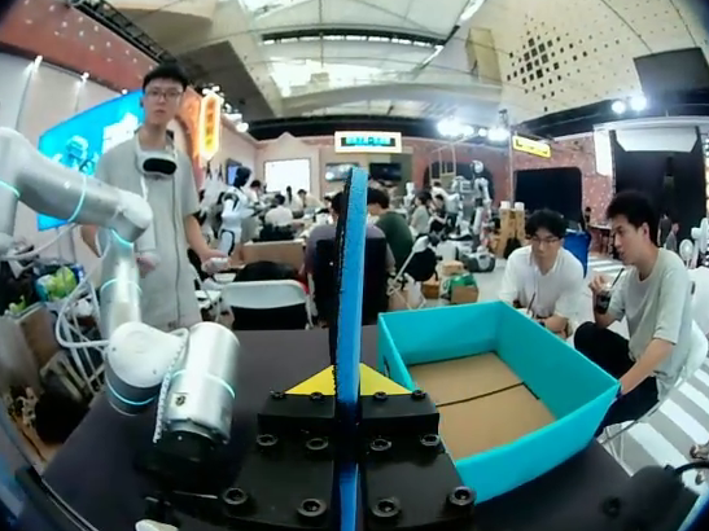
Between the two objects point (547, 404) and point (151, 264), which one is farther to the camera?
point (151, 264)

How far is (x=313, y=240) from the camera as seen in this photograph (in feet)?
5.576

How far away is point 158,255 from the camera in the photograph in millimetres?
780

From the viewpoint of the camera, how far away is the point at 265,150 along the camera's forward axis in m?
6.762

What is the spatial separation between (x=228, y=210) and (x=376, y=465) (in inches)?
115.72

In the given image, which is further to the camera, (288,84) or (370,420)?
(288,84)

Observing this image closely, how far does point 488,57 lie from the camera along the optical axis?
4709 millimetres

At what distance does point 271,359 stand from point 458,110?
718.7cm

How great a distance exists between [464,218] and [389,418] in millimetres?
4998

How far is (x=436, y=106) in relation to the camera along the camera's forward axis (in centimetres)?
591.2

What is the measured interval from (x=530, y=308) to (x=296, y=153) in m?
6.978

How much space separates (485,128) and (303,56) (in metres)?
4.877

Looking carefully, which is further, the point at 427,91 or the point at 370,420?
the point at 427,91

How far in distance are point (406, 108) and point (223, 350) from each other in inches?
297.34

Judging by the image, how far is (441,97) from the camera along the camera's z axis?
5587 millimetres

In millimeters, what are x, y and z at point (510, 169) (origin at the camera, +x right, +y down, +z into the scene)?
(3820, -2362, 5620)

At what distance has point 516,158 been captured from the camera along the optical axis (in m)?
5.541

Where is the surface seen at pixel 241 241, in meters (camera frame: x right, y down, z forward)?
(-1.319, -0.282, 3.003)

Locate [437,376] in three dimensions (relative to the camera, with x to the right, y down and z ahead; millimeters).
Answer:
(176, 235, 527)

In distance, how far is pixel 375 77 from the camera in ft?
18.035

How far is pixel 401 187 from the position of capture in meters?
6.825

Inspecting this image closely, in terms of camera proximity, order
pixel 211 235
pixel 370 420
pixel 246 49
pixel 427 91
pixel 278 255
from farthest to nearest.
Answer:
1. pixel 427 91
2. pixel 246 49
3. pixel 211 235
4. pixel 278 255
5. pixel 370 420

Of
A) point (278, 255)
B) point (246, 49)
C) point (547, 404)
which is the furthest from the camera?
point (246, 49)
